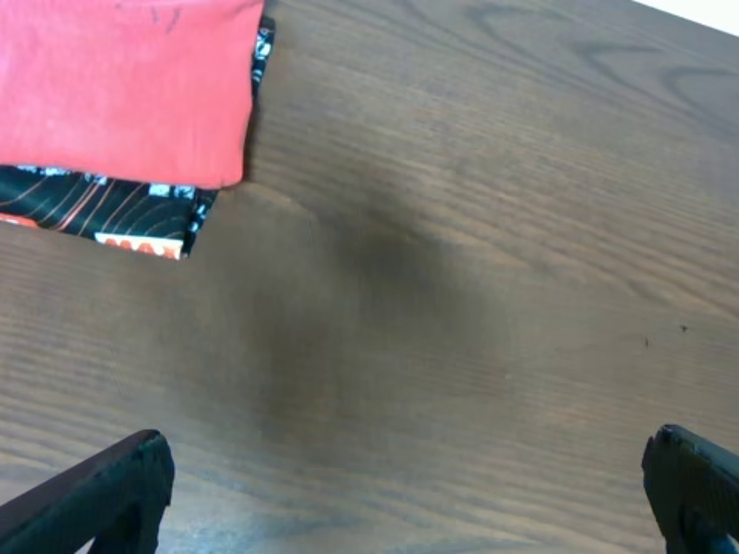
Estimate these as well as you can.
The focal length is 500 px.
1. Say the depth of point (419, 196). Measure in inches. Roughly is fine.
about 15 in
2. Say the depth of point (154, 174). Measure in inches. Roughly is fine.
about 12 in
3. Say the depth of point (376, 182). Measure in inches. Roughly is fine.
about 15 in
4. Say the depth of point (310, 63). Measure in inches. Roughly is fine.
about 16 in
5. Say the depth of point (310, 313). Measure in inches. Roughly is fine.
about 13 in
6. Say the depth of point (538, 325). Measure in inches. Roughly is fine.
about 14 in
